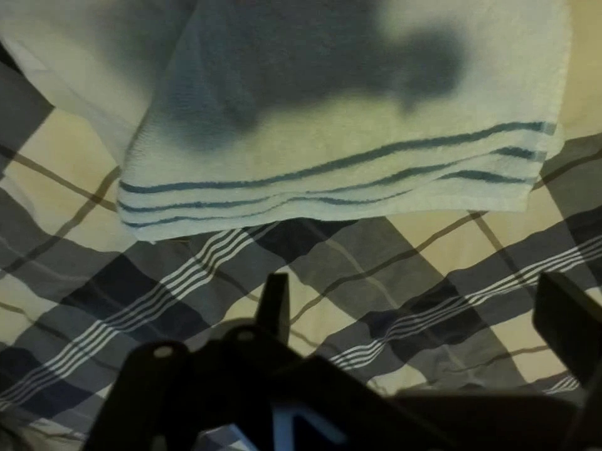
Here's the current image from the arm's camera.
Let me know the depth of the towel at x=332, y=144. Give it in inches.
13.1 inches
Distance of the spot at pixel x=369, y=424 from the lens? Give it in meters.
0.077 meters
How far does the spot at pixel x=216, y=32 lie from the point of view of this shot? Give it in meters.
0.269 meters
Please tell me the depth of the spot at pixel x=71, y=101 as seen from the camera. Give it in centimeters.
35.4 centimeters
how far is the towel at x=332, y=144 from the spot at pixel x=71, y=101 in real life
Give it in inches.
7.8 inches
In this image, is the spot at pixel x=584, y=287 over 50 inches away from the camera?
no
